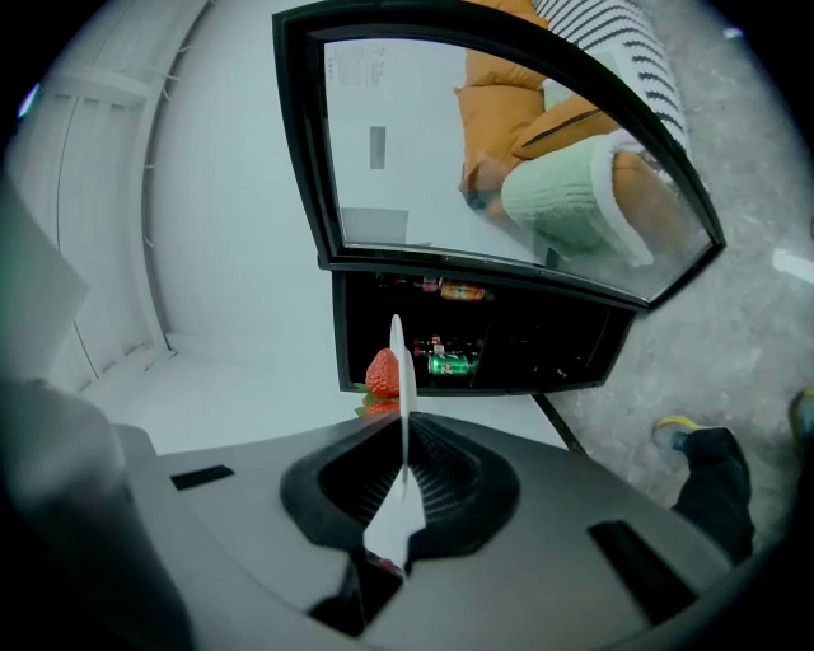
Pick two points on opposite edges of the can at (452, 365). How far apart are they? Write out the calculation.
True size ≈ 13.3 cm
Endpoints: (427, 365), (471, 365)
Apparent size = 471 - 427 = 44 px
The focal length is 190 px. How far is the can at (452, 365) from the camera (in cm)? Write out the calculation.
Distance from the camera = focal length * true size / apparent size = 190 * 13.3 / 44 = 57.4 cm
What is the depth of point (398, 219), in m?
0.296
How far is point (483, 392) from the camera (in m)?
0.540
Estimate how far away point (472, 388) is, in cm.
53.4
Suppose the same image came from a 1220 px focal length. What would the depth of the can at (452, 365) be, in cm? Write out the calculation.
Distance from the camera = focal length * true size / apparent size = 1220 * 13.3 / 44 = 368.8 cm
